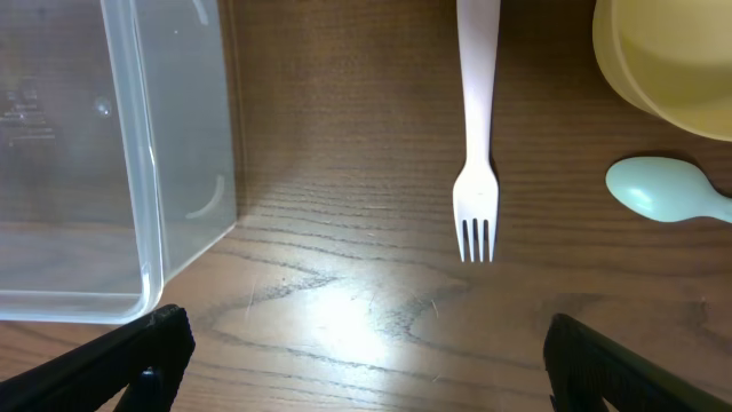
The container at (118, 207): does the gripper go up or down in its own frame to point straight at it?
In gripper coordinates, the vertical direction toward the container at (118, 207) is down.
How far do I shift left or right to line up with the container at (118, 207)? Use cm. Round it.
17 centimeters left to line up with the container at (118, 207).
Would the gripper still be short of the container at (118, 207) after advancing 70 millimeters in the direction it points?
Yes.
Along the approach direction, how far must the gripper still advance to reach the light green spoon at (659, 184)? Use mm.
About 113 millimeters, forward only.
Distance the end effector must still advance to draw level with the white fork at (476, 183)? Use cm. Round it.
About 13 centimeters along the axis.
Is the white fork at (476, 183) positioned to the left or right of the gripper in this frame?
Right.
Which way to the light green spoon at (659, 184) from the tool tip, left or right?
From what I can see, right.
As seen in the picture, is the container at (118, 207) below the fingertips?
No.
